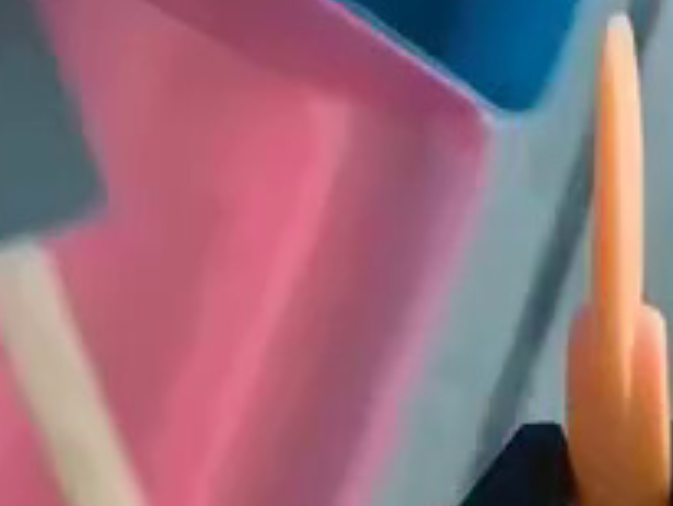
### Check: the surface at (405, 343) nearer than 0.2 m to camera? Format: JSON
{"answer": false}

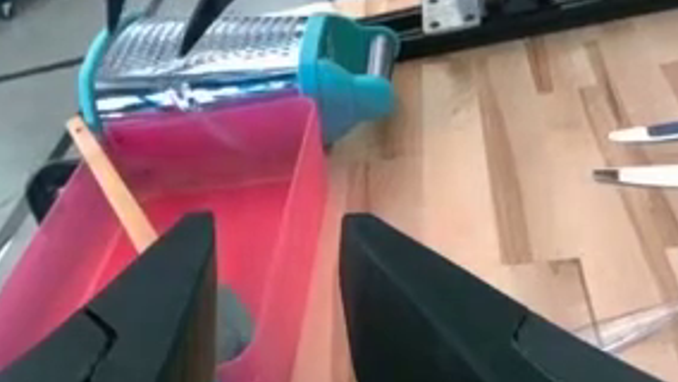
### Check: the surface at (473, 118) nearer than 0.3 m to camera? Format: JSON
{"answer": false}

